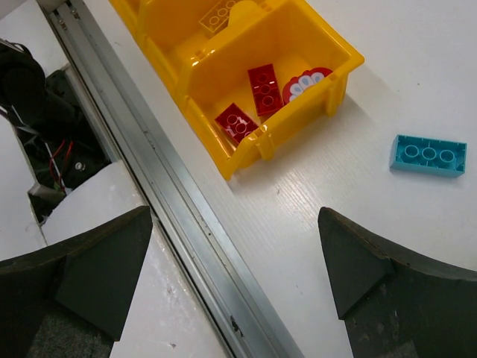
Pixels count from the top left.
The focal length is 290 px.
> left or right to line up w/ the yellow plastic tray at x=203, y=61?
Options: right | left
left
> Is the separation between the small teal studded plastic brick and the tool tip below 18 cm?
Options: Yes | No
No
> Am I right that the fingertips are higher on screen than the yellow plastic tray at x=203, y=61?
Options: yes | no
no
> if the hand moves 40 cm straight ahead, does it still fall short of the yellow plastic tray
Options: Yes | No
No
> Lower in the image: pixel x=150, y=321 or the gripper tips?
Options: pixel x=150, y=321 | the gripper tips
pixel x=150, y=321
